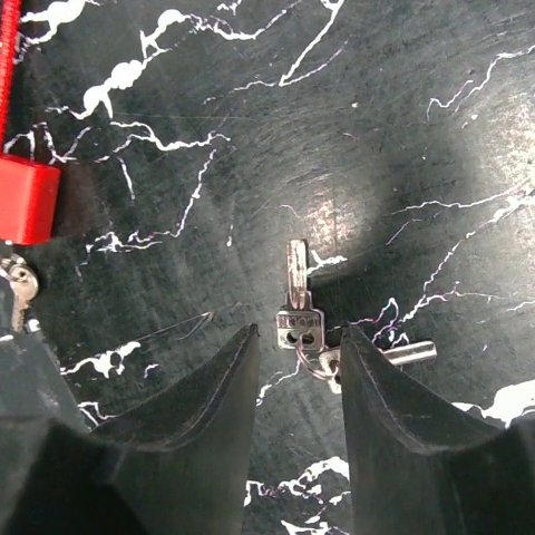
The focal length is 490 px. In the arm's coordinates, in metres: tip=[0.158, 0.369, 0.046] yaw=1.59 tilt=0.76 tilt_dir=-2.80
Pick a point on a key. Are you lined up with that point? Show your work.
Key: pixel (301, 328)
Where the gripper would land if lowered vertically: (317, 314)
Error right in the image ≈ -0.006 m
Error up in the image ≈ -0.005 m
Image right, in the arm's axes = (cos(yaw), sin(yaw)) = (cos(1.59), sin(1.59)) = (-0.019, 1.000)
Image up, in the arm's axes = (-sin(yaw), cos(yaw)) = (-1.000, -0.019)
Move = error right * image right + error up * image up = -0.006 * (-0.019, 1.000) + (-0.005) * (-1.000, -0.019) = (0.005, -0.006) m
Goal = tip + move = (0.158, 0.369) + (0.005, -0.006) = (0.163, 0.363) m
Length of the move = sqrt(0.005^2 + (-0.006)^2) = 0.008 m
Lined up (within 0.02 m)? 0.008 < 0.02, so yes
